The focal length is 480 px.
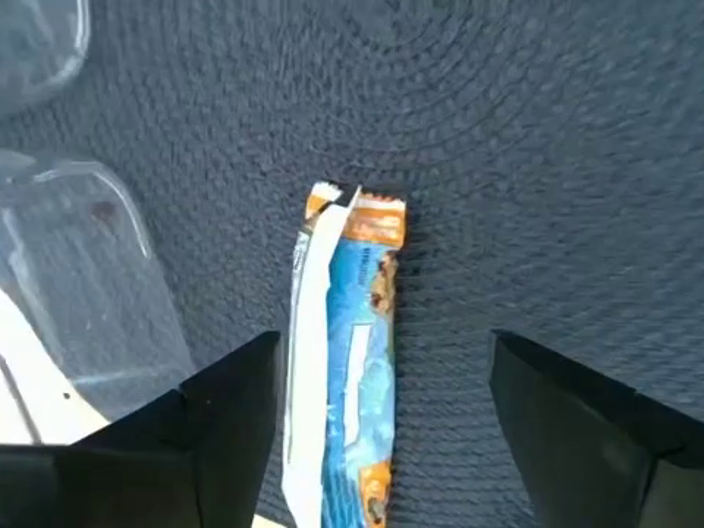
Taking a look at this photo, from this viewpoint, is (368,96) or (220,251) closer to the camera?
(368,96)

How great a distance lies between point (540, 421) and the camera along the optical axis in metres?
0.083

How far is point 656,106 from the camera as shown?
128 millimetres

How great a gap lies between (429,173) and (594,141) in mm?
45

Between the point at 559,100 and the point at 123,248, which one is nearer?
the point at 559,100

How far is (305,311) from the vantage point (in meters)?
0.127

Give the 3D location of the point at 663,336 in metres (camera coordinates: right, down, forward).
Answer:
(0.090, 0.021, 0.141)

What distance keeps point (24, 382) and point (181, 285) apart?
100 millimetres

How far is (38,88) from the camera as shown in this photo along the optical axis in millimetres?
165

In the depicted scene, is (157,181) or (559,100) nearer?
(559,100)

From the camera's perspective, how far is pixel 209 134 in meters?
0.156

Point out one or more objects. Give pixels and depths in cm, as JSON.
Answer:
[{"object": "matt woven mat", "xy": [558, 162], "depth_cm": 13.6}, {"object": "light-blue bar", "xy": [349, 360], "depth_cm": 13.4}]

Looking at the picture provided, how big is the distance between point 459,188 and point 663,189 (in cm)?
5.3

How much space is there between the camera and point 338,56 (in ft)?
0.463

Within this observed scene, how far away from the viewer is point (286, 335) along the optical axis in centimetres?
16.7

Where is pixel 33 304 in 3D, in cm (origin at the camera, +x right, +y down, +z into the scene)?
(-13.4, 1.7, 19.1)

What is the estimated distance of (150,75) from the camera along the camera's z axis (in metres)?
0.155

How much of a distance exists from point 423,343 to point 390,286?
0.030 m
